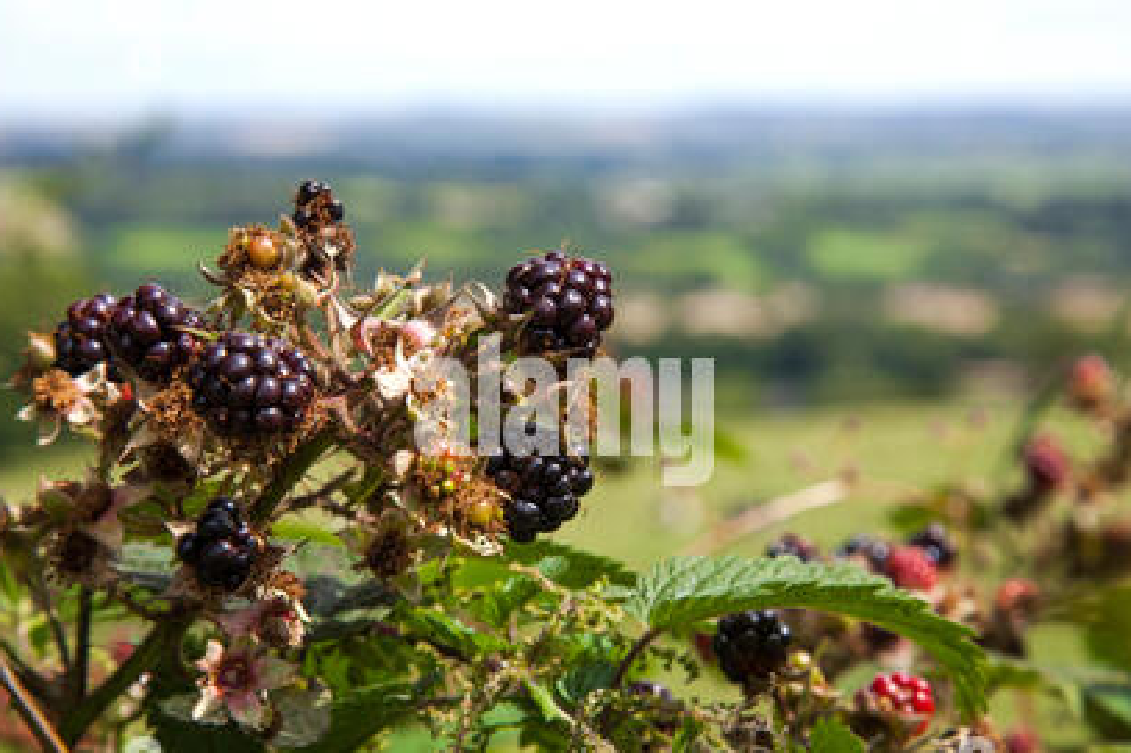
How far from the thorny stem near (90,715) is the green leaf near (807,590)?
1. 0.114 metres
2. 0.203 metres
Answer: 1
How wide do my fingers need to spread to hold the ripe black blackberry near (251,384)? Measure in m.
Answer: 0.019 metres
Range to the thorny stem near (90,715)?
1. 0.398 metres
2. 0.603 metres
3. 0.263 metres
Answer: 3
